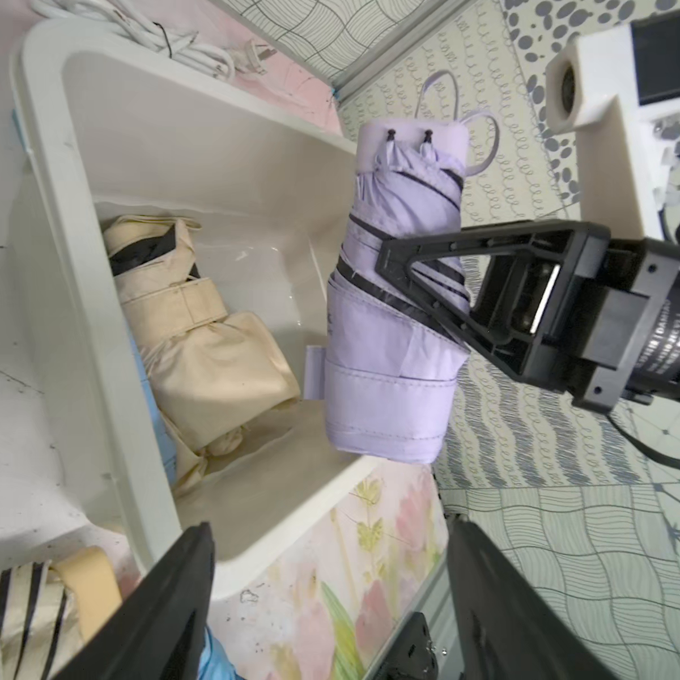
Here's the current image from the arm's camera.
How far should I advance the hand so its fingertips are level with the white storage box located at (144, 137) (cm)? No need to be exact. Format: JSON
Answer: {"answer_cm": 16}
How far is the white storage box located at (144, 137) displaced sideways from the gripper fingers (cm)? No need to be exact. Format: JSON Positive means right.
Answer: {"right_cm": -10}
